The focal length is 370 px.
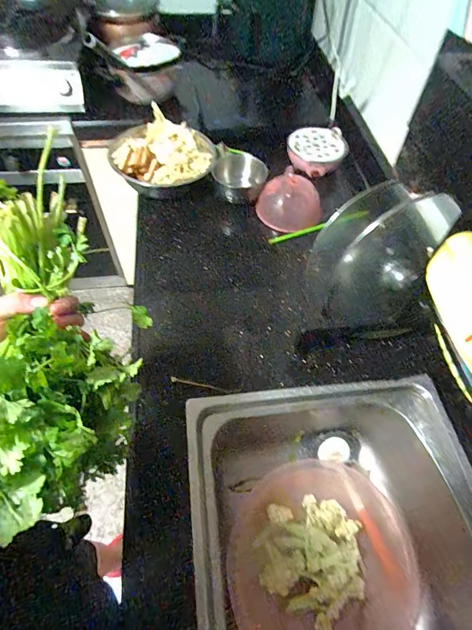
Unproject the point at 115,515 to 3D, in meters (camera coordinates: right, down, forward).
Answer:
(-0.388, 0.642, 1.172)

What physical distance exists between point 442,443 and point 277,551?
33.4 cm

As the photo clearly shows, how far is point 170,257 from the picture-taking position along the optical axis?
0.810 meters

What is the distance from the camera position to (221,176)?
851mm

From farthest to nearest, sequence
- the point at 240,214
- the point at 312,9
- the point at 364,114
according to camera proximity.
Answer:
the point at 312,9 > the point at 364,114 > the point at 240,214

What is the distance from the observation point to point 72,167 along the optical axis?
123.8cm

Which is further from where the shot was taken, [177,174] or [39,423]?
[177,174]

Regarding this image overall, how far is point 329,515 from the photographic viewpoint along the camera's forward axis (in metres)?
0.661

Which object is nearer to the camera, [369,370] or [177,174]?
[369,370]

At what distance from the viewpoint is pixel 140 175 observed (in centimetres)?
86.6

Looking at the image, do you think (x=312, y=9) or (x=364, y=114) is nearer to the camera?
(x=364, y=114)

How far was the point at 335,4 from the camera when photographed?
0.972 meters

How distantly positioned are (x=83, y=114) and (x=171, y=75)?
0.946ft

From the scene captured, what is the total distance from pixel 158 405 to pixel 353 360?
34.4 cm

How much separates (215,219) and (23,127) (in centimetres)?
66.1

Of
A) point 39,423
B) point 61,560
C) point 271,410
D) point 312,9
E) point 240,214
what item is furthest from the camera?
point 312,9

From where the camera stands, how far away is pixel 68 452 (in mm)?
292

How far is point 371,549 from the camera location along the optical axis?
680 millimetres

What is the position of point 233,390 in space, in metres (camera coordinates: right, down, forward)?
(-0.004, 0.129, 0.623)

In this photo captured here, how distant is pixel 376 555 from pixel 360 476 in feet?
0.443

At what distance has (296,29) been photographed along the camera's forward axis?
116.9 cm

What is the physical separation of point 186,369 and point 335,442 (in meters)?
0.334

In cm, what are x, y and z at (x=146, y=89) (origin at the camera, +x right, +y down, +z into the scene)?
(-26.9, -67.8, 110.0)
